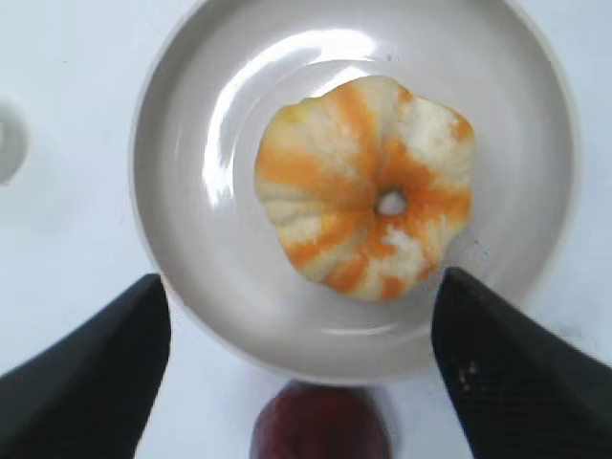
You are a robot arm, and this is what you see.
**Question:** What's the depth to pixel 535,364 in mm?
**Answer:** 77

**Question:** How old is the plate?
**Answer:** Can't tell from the photo.

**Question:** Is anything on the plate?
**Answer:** Yes, there is an item resting on the plate.

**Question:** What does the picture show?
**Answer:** A robot gripper's dark fingers are over a pale surface with a light grey plate holding an orange-and-white pumpkin-like object, and a dark red rounded object lies nearby.

**Question:** Would pixel 133,280 be more than 500 mm from the camera in this shot? Write 1 for yes and 0 for no.
**Answer:** 0

**Question:** Pixel 495,73 is how far from the camera in mm?
**Answer:** 228

**Question:** Could you check if the plate at pixel 183,115 is closer to the camera than 110 mm? Write 1 for yes and 0 for no.
**Answer:** 0

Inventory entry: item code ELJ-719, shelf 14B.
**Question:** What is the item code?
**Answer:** The item code is ELJ-719.

